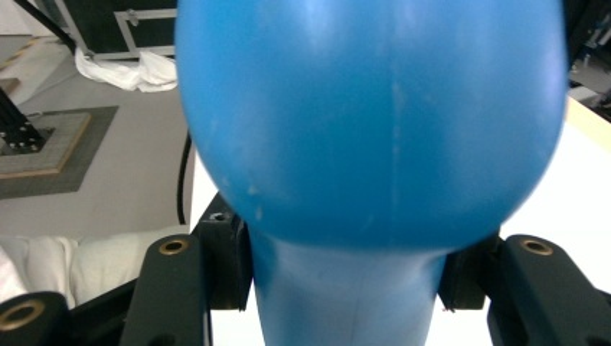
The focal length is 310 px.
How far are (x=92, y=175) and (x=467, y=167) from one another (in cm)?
152.5

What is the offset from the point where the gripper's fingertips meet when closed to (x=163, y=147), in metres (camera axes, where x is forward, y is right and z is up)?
(1.285, -0.641, 0.117)

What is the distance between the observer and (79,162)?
1333 mm

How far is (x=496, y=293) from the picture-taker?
0.230ft

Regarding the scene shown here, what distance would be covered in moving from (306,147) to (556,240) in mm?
358

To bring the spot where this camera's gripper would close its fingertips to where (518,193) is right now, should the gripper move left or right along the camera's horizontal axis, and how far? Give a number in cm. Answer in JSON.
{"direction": "right", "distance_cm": 2.5}

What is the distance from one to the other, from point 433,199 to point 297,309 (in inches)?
1.72

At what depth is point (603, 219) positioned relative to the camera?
316mm

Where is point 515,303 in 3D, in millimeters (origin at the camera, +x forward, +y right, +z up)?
(60, 41, -25)

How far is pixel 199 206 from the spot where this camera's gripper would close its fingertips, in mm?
251

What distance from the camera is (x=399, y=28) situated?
0.132 ft

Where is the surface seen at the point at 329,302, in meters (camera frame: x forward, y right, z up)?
(0.068, 0.005, -0.028)

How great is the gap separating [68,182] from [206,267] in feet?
4.92

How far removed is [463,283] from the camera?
0.08 meters

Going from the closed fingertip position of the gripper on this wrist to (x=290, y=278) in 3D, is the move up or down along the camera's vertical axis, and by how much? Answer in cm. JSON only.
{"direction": "down", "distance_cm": 1.7}

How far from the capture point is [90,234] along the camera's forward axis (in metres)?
1.08

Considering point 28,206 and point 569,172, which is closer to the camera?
point 569,172

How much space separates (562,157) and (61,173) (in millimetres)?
1601

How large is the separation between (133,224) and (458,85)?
4.122 ft

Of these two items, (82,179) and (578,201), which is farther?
(82,179)

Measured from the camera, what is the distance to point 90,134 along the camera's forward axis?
146.3 cm

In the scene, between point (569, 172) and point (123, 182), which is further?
point (123, 182)

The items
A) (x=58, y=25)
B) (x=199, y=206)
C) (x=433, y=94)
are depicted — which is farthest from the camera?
(x=58, y=25)

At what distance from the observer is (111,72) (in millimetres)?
1756

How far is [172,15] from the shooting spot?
5.412 ft

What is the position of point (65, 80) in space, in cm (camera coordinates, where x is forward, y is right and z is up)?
(183.5, -141.4, 54.7)

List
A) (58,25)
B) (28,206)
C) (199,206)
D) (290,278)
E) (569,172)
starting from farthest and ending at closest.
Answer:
(58,25) > (28,206) > (569,172) > (199,206) > (290,278)
